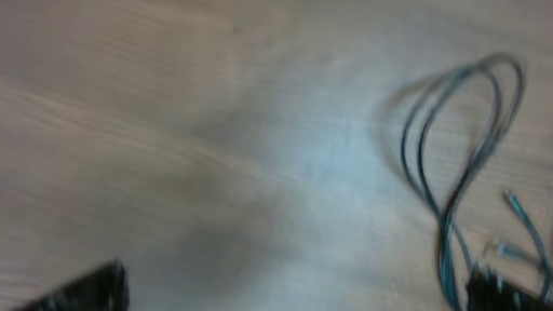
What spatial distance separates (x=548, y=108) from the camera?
1.143ft

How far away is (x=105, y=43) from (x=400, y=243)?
33.8 cm

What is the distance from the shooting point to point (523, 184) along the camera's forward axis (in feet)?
1.127

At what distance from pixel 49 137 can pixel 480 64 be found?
423 millimetres

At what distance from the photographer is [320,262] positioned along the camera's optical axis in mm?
334

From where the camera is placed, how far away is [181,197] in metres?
0.332

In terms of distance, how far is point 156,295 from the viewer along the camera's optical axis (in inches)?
12.91

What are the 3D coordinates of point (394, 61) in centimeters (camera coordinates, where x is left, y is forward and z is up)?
(-11.9, 34.5, 9.5)

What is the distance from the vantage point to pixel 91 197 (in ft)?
1.082

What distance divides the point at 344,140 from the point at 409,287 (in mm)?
160

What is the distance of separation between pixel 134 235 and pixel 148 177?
5.5 cm

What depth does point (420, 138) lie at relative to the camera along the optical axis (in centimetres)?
34.2

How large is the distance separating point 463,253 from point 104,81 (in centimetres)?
38.5

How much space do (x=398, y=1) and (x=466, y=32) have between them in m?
0.079

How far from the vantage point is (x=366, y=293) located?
0.334m

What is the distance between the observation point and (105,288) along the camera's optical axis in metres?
0.087

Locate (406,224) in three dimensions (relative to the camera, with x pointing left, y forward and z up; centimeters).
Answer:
(-12.9, 33.8, -6.8)

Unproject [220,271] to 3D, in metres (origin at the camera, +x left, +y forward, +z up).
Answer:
(0.051, 0.330, -0.108)
